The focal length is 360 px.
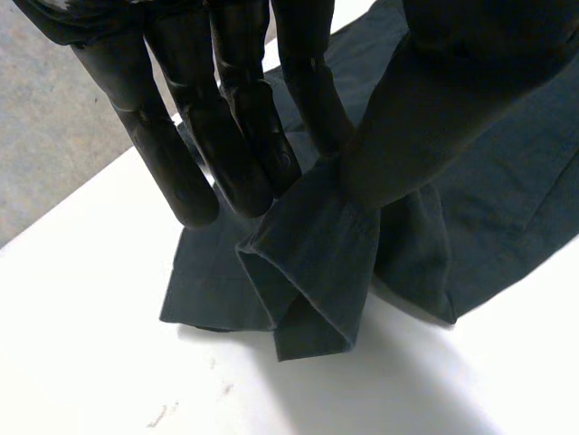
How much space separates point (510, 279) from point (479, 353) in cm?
4.5

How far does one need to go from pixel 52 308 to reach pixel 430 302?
402mm

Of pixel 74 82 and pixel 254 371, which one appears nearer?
pixel 254 371

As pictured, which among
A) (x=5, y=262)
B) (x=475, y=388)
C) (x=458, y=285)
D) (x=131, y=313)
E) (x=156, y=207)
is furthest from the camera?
(x=5, y=262)

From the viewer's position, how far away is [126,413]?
24.1cm

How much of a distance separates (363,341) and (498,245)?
95 millimetres

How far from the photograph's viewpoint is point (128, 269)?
1.219ft

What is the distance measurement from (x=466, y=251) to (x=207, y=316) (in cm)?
18.2

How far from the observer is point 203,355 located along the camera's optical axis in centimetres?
24.5

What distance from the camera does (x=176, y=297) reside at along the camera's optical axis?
0.945ft

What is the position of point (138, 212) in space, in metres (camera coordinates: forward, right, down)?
(0.459, -0.196, -0.010)

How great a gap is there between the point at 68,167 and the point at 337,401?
2.173ft

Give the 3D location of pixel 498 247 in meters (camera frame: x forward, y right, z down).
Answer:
(0.201, 0.118, 0.016)

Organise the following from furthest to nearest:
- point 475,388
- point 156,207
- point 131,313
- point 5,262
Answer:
point 5,262, point 156,207, point 131,313, point 475,388

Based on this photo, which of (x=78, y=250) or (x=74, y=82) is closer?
(x=78, y=250)

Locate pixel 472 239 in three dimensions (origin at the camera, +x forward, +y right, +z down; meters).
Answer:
(0.208, 0.107, 0.011)

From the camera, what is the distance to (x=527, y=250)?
0.194m

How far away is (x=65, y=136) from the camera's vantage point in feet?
2.055

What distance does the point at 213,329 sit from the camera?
0.258 metres

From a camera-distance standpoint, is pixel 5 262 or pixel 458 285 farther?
pixel 5 262

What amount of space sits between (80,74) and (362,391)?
66.9cm

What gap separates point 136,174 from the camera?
56.7cm

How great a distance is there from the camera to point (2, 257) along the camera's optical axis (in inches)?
23.84
